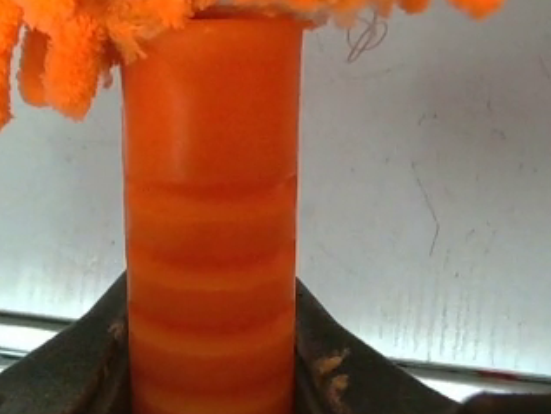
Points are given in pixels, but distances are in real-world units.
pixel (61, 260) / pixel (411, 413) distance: 232 mm
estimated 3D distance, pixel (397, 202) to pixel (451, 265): 32 mm
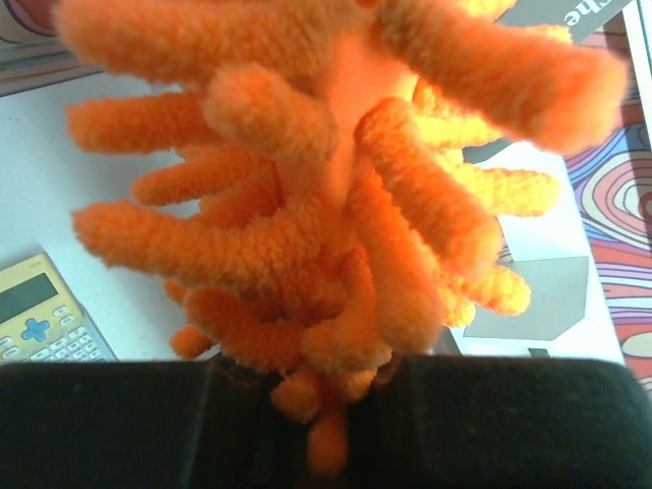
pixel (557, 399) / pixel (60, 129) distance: 480 mm
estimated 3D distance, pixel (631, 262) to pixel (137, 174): 833 mm
